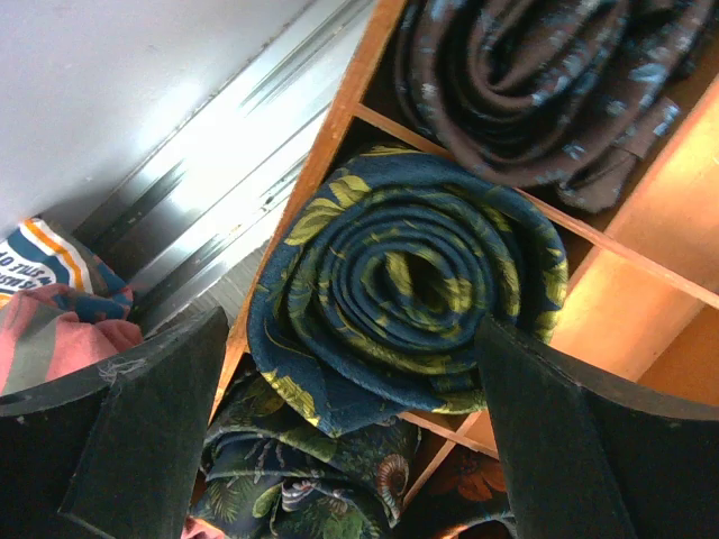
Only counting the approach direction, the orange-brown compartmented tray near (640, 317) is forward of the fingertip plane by 2.0 cm.
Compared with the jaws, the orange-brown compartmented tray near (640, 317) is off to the right.
